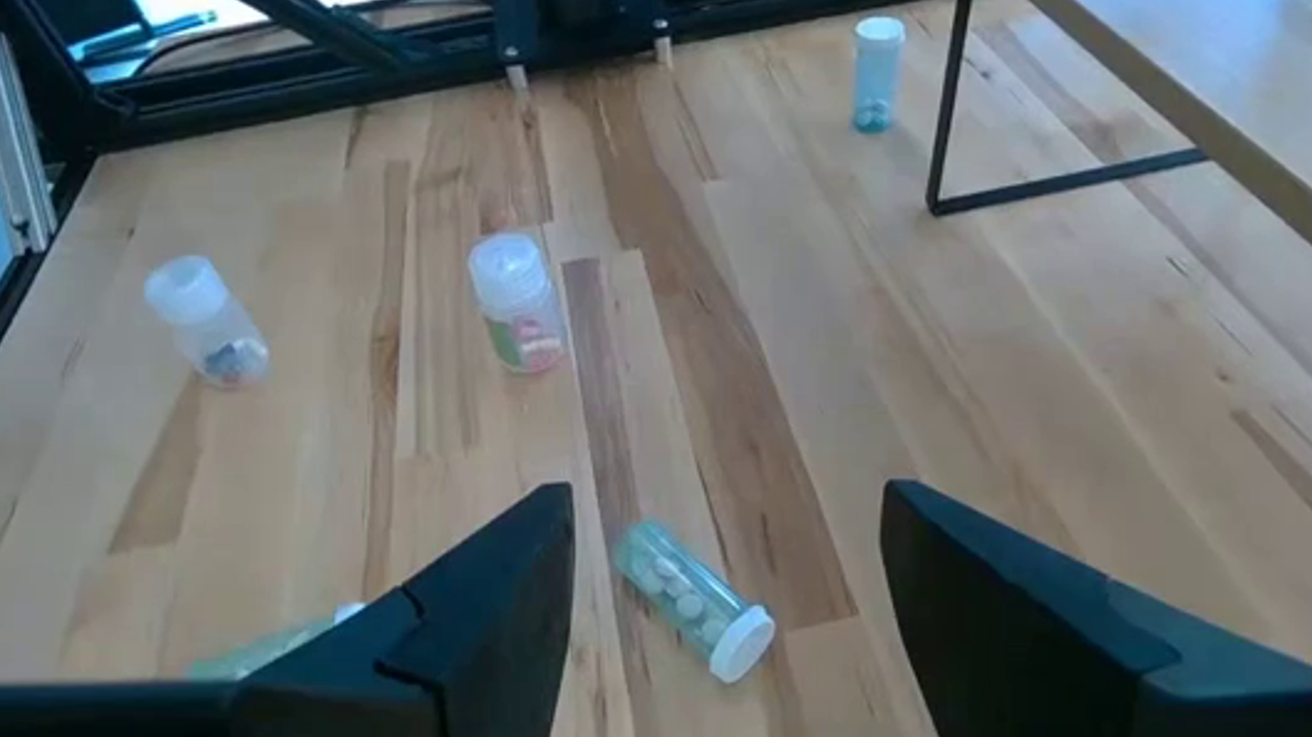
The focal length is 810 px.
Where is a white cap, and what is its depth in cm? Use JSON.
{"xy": [745, 638], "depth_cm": 27.1}
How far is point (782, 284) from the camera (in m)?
0.411
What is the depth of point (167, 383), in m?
0.403
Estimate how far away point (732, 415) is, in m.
0.358
